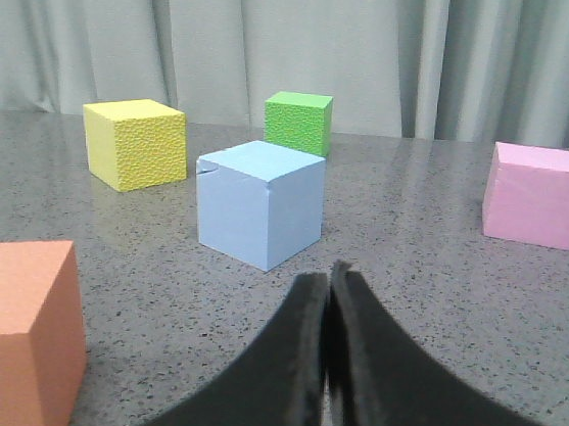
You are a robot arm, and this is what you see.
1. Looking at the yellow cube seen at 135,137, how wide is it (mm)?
approx. 83mm
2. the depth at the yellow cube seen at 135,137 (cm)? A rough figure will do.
approx. 40cm
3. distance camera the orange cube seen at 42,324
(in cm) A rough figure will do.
approx. 16cm
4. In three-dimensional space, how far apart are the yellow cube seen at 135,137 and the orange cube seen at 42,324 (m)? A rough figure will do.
approx. 0.26m
